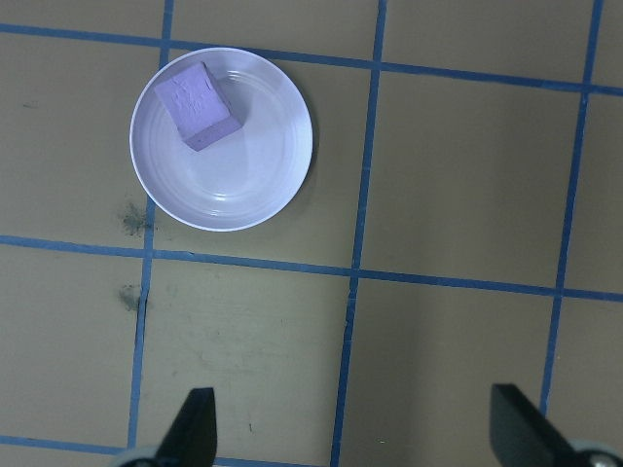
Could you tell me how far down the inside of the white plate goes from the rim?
2.1 centimetres
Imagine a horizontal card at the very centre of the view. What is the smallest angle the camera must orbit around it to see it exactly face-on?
3°
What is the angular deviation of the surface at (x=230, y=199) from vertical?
80°
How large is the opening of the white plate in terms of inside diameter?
18.9 centimetres
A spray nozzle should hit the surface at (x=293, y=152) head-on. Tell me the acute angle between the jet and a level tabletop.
63°
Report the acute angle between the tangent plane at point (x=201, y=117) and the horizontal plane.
2°
